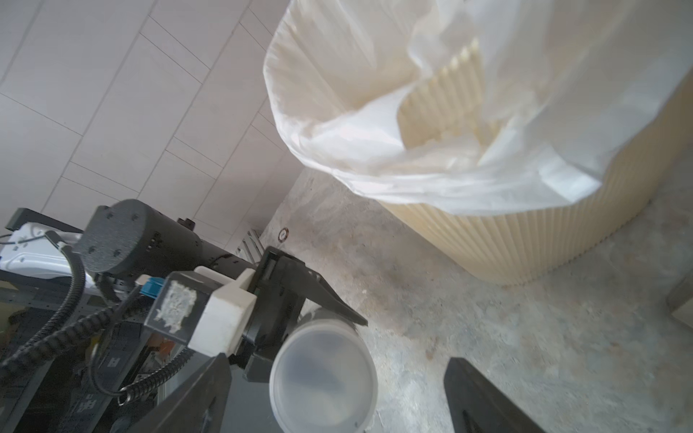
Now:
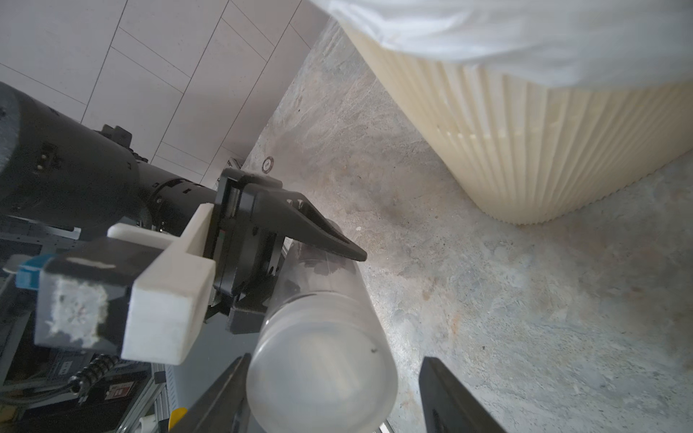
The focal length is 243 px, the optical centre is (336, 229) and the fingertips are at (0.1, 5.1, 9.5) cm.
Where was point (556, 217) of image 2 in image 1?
[533, 278]
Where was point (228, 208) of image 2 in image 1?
[265, 273]
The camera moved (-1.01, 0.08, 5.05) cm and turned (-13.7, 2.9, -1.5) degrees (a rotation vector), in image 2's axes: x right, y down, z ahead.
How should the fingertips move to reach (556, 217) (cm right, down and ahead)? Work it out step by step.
In image 1: (533, 278)
Lens distortion: small
With the camera's turn undone = (533, 278) rotated by (13.7, -2.9, 1.5) degrees = (509, 223)
Shift in x = 509 - 556 = -47 px
Pixels from centre = 509 - 336 = 173 px
Depth = (focal length * move right - pixels from centre * move ahead) / shift = (243 * (-1.01) - 173 * 5.05) / (-47) = (-245.43 - 873.65) / (-47) = -1119.08 / (-47) = 23.8 cm
Right of the camera = (x - centre x) * depth / focal length = (556 - 336) * 23.8 / 243 = 21.5 cm
Down from the camera = (y - centre y) * depth / focal length = (217 - 229) * 23.8 / 243 = -1.2 cm
Offset = (right, down, depth) - fingertips = (21.5, -1.2, 23.8) - (0.1, 5.1, 9.5) = (21.4, -6.3, 14.3) cm
If I closed now, would that point be between the fingertips? no
